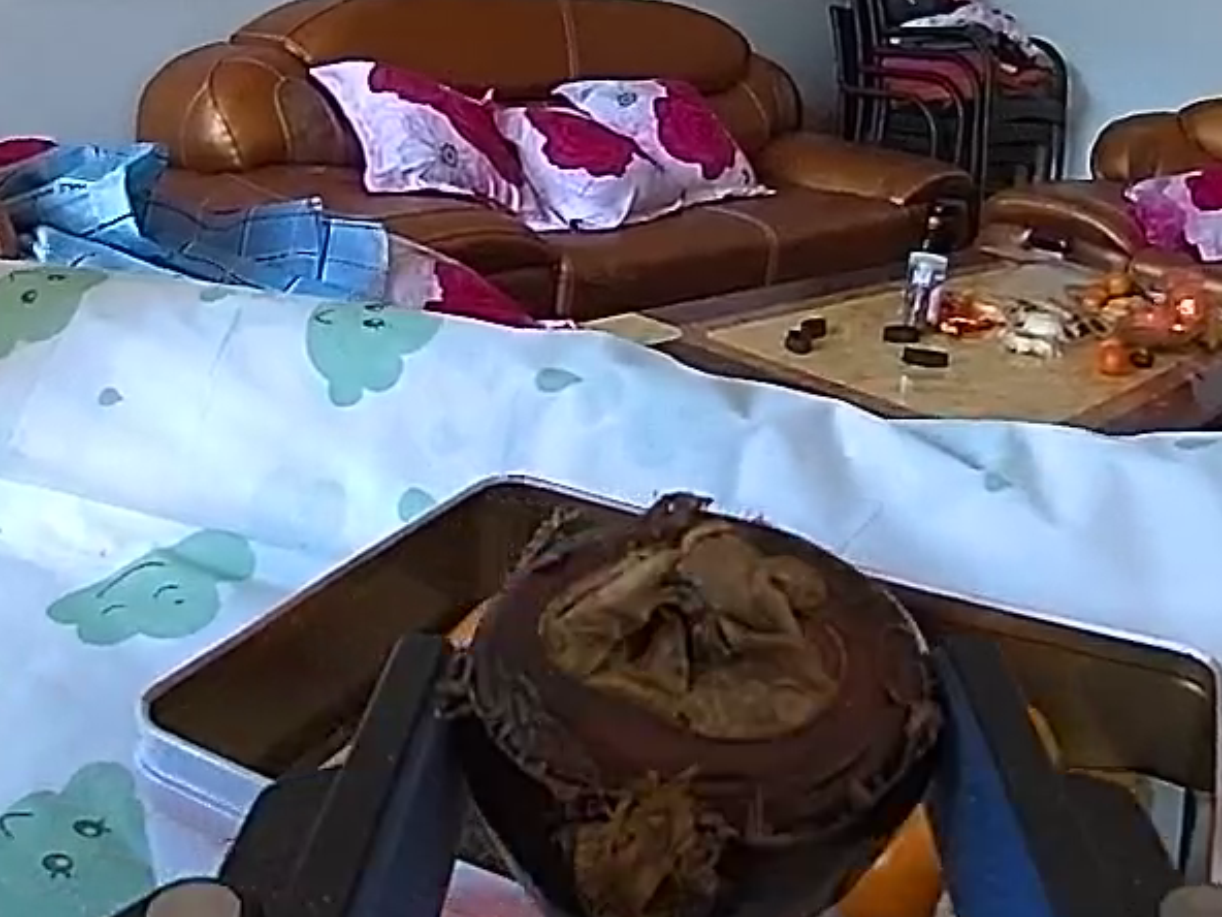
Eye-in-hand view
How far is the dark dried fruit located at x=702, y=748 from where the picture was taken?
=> I'd say 3.9 in.
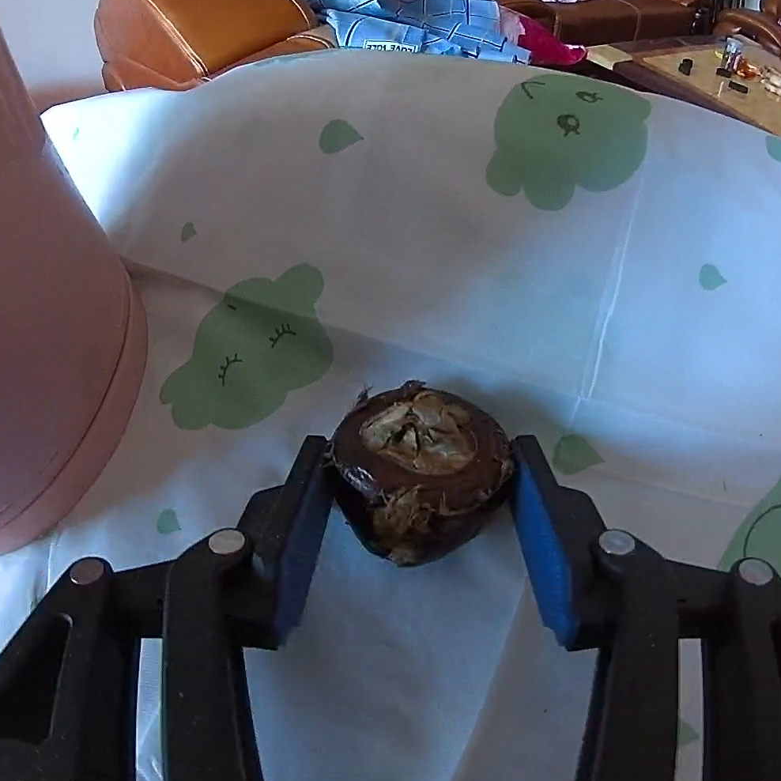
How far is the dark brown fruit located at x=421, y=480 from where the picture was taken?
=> I'd say 3.9 in.
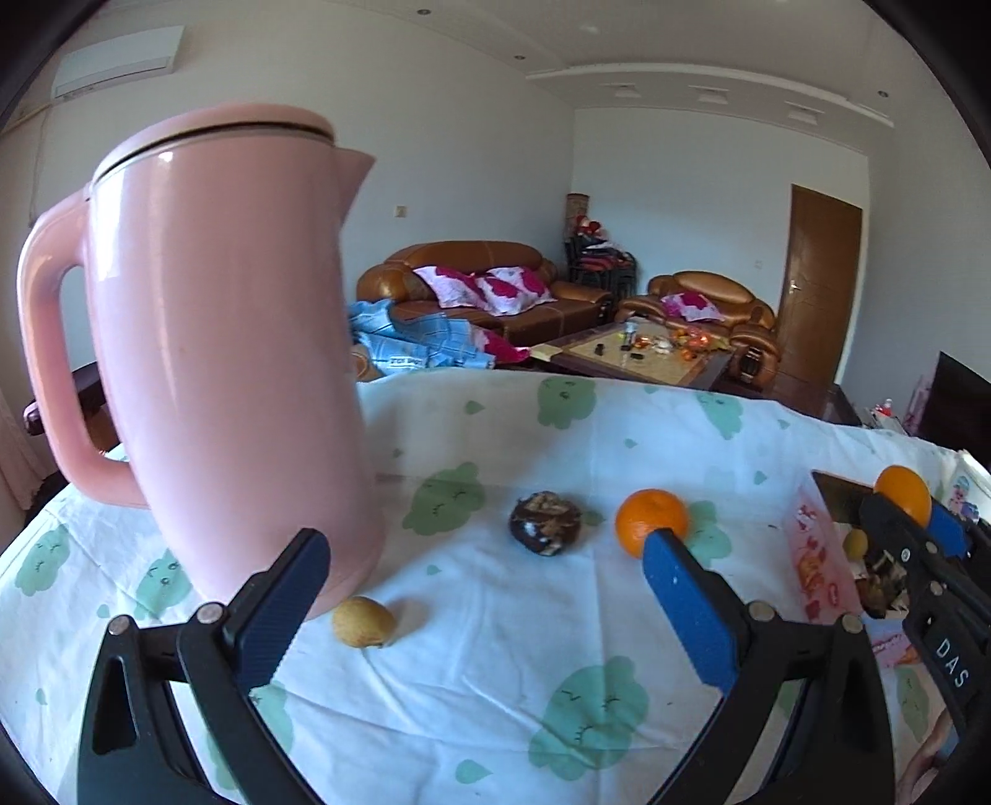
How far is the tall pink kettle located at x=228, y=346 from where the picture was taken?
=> I'd say 4.3 in.
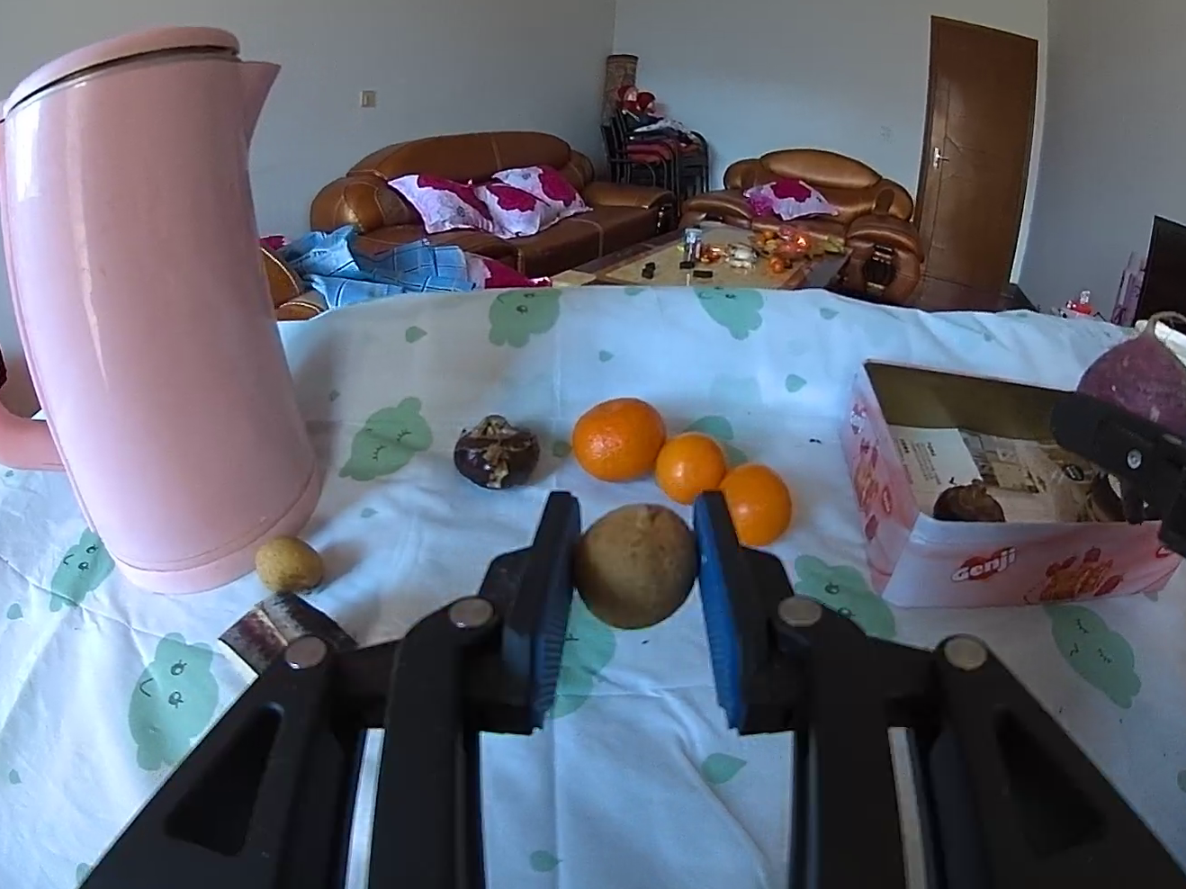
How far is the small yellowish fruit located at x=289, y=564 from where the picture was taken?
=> I'd say 7.1 in.
